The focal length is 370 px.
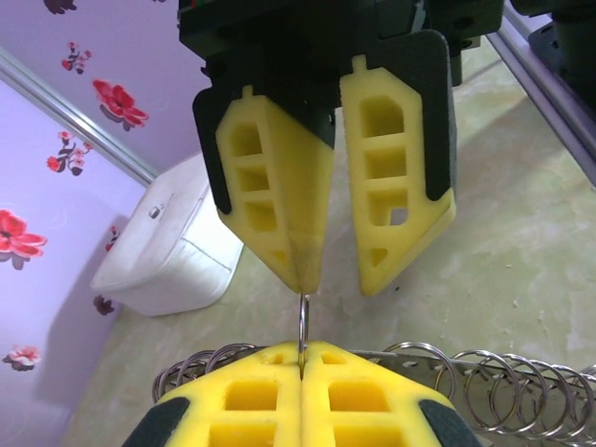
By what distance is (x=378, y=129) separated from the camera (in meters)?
0.106

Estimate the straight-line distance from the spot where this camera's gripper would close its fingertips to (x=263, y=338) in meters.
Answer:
0.310

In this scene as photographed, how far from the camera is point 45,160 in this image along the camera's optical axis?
0.696 meters

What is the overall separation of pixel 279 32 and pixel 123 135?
0.802 meters

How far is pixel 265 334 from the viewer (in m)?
0.391

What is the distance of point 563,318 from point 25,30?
2.885 feet

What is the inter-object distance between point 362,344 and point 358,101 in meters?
0.255

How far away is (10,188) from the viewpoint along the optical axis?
0.630m

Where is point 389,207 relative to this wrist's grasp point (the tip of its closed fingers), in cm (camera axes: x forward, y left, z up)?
(1.5, -2.6, 3.5)

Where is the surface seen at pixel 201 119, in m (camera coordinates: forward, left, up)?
(0.116, 0.031, 0.033)

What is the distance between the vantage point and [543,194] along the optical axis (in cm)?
28.5

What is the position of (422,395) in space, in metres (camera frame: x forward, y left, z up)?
(0.065, -0.022, -0.031)

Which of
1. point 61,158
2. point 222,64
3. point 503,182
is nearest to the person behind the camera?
point 222,64

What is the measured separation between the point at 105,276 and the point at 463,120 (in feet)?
1.694

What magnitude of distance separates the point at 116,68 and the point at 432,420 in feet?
2.631

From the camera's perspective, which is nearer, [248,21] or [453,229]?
[248,21]

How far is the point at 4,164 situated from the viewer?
0.636 m

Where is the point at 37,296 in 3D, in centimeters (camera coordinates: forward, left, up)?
(60.1, 43.2, -12.2)

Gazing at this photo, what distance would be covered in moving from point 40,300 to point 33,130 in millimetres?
332

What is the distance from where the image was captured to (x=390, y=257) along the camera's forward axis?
0.333ft

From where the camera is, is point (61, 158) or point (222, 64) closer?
point (222, 64)

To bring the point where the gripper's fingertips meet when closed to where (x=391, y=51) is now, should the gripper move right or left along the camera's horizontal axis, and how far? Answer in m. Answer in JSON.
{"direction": "right", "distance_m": 0.022}

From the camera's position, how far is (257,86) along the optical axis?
0.108 meters

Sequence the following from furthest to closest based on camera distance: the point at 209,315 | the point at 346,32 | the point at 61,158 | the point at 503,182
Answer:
the point at 61,158, the point at 209,315, the point at 503,182, the point at 346,32

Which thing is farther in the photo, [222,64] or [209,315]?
[209,315]

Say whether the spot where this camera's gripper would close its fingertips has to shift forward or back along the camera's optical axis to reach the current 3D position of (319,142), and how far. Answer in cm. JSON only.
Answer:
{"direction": "forward", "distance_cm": 4.9}

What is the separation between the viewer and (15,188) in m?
0.635
